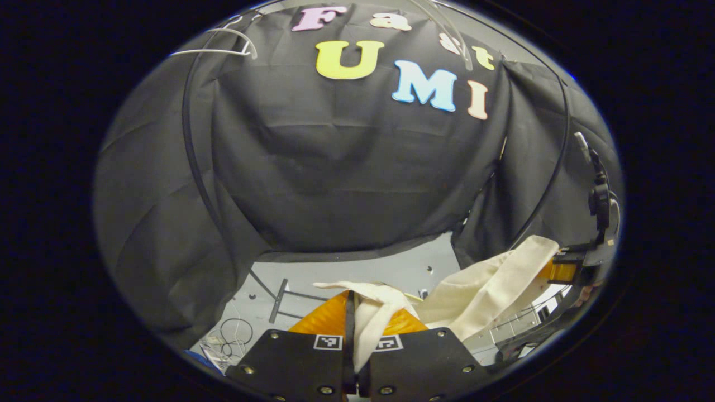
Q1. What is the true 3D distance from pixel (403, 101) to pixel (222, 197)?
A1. 106.5 centimeters

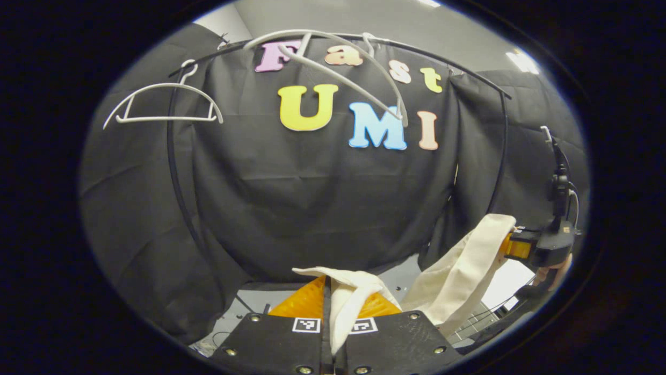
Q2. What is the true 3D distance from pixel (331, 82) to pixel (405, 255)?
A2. 156.8 centimeters

